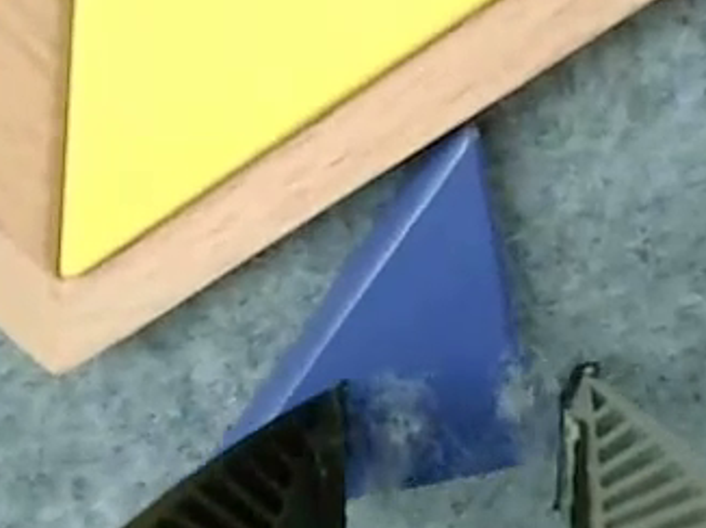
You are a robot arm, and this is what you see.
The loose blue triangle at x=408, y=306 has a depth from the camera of 0.116 m.
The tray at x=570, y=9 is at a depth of 0.096 m.
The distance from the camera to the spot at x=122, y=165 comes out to 0.100 m.
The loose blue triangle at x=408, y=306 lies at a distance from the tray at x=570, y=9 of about 0.039 m.
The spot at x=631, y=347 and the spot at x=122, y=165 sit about 0.069 m from each other.
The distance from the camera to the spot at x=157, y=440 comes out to 0.128 m.
